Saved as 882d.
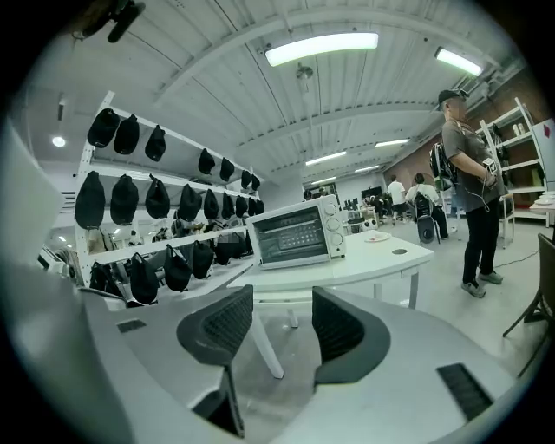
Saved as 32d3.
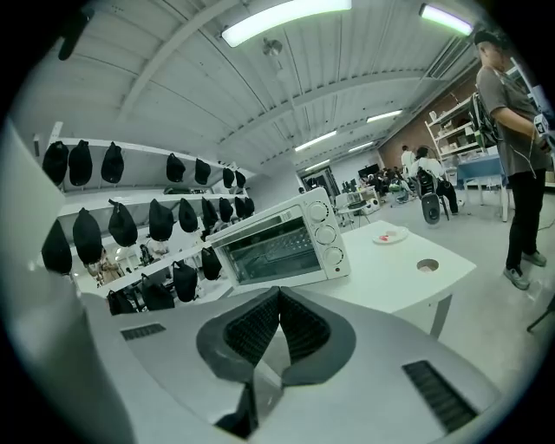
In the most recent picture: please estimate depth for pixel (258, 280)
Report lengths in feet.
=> about 1.5 feet
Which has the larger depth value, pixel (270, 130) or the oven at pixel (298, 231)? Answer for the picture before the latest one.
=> pixel (270, 130)
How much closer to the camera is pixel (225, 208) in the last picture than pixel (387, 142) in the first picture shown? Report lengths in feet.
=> 4.7 feet
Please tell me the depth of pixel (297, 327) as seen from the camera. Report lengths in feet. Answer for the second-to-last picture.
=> about 3.4 feet
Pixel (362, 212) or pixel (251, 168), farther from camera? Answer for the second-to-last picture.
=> pixel (362, 212)
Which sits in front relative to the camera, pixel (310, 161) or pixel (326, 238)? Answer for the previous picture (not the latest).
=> pixel (326, 238)
